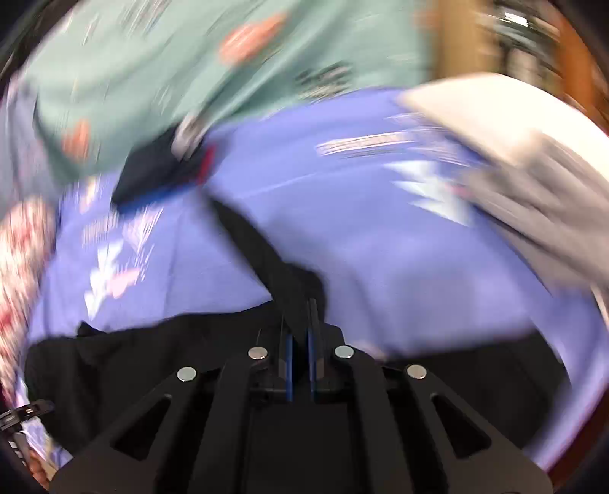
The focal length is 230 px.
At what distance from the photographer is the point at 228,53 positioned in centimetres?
40.7

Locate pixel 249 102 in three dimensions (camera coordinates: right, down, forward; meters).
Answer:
(-0.138, -0.386, 0.521)

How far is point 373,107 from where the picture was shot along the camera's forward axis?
0.479 m

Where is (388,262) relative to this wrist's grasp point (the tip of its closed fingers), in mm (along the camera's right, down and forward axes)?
(96, -20, 123)

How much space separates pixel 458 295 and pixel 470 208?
15.9cm

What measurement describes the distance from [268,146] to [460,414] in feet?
1.591

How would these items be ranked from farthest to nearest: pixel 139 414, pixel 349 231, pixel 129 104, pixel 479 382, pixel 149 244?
pixel 129 104 > pixel 149 244 > pixel 349 231 > pixel 479 382 > pixel 139 414

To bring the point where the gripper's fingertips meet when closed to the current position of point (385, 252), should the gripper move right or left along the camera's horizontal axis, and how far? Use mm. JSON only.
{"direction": "right", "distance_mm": 96}

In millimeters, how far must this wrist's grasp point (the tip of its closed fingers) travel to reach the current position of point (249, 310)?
124

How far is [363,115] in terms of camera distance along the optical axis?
0.469 m

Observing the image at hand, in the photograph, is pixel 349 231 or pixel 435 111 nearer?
pixel 349 231

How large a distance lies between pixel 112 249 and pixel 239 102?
1.532ft

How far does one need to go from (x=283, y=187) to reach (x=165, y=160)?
0.777 ft

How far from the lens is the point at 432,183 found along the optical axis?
1.085ft

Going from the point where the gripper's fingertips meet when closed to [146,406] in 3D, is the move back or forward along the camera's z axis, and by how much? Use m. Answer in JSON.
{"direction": "back", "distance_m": 0.086}

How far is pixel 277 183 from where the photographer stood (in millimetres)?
375

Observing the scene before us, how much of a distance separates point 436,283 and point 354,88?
57.9 centimetres

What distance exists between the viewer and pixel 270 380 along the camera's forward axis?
6.4 cm

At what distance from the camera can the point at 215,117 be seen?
51.8cm

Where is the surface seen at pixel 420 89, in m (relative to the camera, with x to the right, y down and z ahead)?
(0.298, -0.400, 0.431)

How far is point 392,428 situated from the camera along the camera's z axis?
0.132ft

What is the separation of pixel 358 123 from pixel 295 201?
0.880ft

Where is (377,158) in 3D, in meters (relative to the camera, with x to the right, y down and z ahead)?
(0.136, -0.162, 0.386)

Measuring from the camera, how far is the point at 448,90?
0.369 m

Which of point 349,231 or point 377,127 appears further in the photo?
point 377,127

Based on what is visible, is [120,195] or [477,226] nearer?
[477,226]

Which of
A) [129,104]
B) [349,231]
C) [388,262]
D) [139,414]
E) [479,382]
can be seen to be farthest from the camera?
[129,104]
